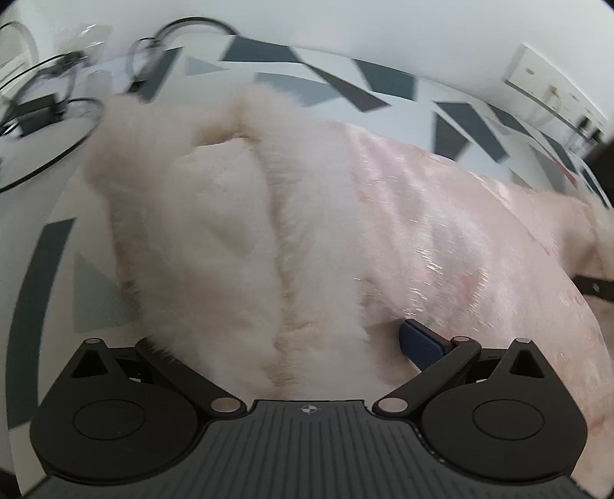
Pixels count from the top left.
### How far is point (162, 76) from where the picture was taken?
That's 0.257 m.

### Need depth of point (346, 488) from the camera.
About 0.036 m from the camera.

### Give the depth of point (79, 167) relative to the camera.
0.164 m or so.

### Please determine whether point (491, 58) is closer to the camera than point (491, 363).
No

### What is the Euclidean distance between point (86, 305) and point (491, 58)?
~0.620 m

